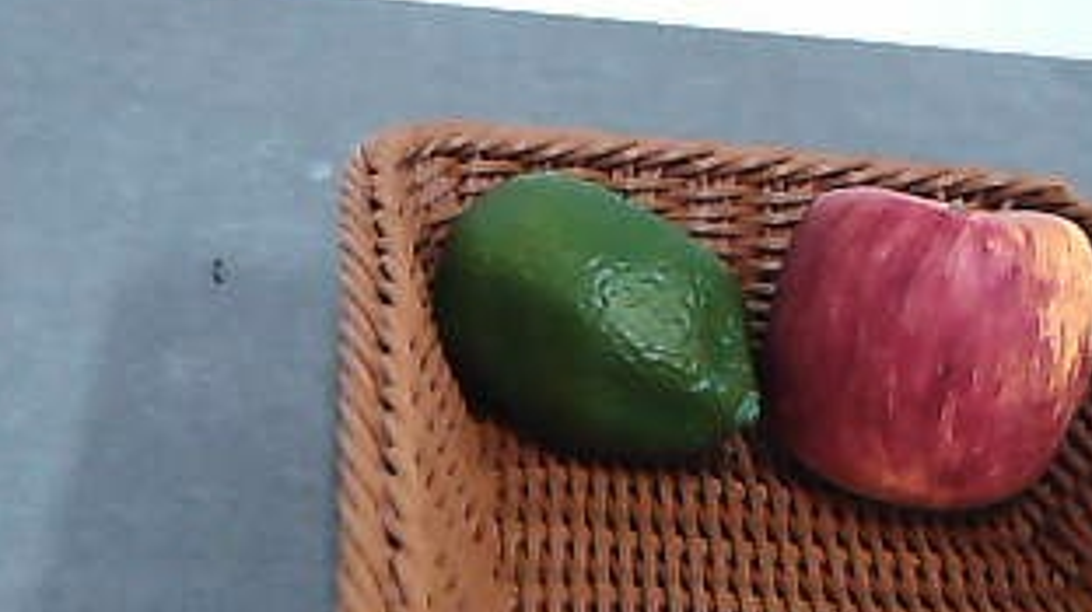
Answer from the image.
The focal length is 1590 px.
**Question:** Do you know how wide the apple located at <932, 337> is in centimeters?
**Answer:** 6.8 centimetres

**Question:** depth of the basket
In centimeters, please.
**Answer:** 33.4 centimetres

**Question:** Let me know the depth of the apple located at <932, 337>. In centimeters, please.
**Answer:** 33.2 centimetres

